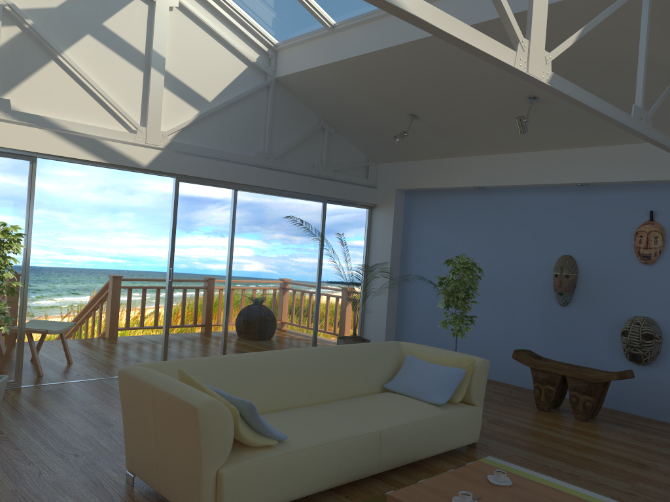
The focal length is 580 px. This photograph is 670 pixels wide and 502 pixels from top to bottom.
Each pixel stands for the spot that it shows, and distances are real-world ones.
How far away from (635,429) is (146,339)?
18.8 feet

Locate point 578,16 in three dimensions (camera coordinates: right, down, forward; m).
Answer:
(1.77, -1.71, 4.22)

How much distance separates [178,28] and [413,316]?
14.3ft

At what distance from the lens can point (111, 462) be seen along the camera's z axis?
3470 millimetres

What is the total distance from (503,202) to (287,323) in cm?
288

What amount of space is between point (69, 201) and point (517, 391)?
9.16 m

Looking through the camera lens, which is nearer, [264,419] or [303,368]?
[264,419]

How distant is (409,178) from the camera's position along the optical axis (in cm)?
740

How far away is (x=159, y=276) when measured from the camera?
12196 millimetres

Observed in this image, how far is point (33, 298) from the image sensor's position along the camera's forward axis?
11.1m

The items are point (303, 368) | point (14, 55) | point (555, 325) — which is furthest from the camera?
point (555, 325)

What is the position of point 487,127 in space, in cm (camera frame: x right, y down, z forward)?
(159, -129, 603)

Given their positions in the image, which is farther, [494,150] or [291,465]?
[494,150]

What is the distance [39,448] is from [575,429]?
13.3ft

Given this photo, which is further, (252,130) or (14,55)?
(252,130)

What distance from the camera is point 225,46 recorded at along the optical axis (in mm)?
6168

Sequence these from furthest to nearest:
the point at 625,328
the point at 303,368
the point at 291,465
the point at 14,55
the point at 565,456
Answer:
the point at 625,328, the point at 14,55, the point at 565,456, the point at 303,368, the point at 291,465

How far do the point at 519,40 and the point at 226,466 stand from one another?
2379mm

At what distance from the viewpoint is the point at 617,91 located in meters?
4.84

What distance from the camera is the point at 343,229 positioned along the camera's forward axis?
7.53 meters

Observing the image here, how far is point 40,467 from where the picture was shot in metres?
3.33

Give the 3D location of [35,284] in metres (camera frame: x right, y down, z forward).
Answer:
(-5.72, 0.64, 11.06)

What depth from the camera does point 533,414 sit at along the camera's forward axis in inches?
207
